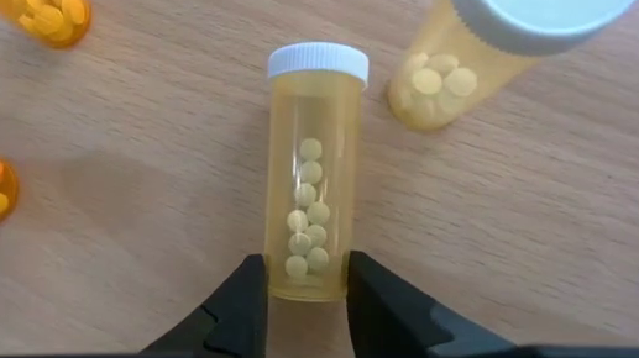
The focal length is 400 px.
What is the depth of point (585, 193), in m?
0.115
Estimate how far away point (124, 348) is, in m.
0.121
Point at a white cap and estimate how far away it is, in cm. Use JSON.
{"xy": [532, 16], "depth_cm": 5.8}
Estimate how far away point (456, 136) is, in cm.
11.9
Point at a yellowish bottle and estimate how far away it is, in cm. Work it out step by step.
Position in the image: (318, 70)
Edges: (313, 300), (318, 42)
Apparent size = √((318 - 313)² + (300 - 42)²) = 258 px
Actual size ≈ 6.3 cm
Distance = focal length × actual size / apparent size = 400 × 6.3 / 258 = 9.8 cm
